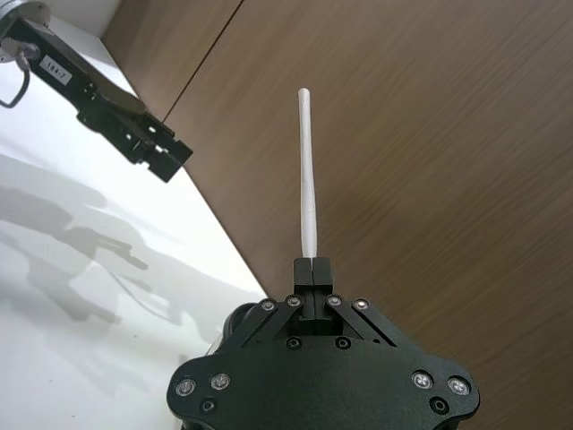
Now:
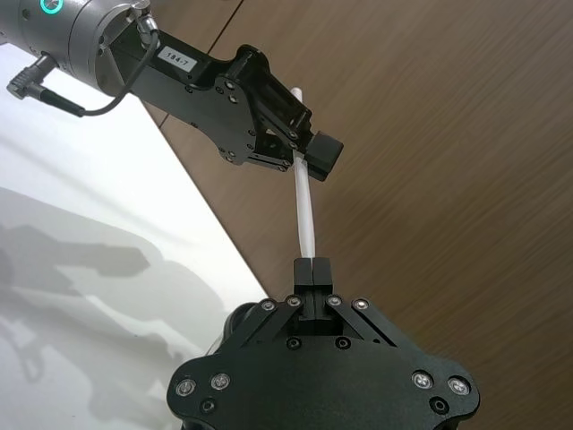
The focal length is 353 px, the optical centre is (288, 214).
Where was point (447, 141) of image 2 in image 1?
[447, 140]
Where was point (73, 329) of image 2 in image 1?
[73, 328]
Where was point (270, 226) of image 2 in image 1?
[270, 225]
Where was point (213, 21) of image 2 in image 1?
[213, 21]
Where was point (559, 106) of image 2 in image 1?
[559, 105]
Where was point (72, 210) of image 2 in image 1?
[72, 210]
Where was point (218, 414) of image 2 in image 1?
on the gripper
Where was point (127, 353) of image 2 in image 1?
[127, 352]
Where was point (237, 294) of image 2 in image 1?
[237, 294]
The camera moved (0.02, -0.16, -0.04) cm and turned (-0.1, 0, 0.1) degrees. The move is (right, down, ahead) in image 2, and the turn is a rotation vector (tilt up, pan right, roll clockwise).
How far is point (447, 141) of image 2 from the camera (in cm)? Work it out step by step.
Match in image 1: (447, 140)
Lens distortion: small
With the camera's turn undone = (447, 140) rotated by (0.1, 0, -0.1) degrees = (447, 139)
Shift in y = 139 - 141 = -2 px, too small to triangulate
Estimated depth ≈ 41.0 cm
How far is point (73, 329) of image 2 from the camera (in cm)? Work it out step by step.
Match in image 1: (73, 328)
Lens distortion: small
With the camera's turn undone = (73, 328) rotated by (0.1, 0, -0.1) degrees = (73, 328)
Shift in y = 328 - 329 = -1 px, too small to triangulate
Estimated depth ≈ 30.5 cm
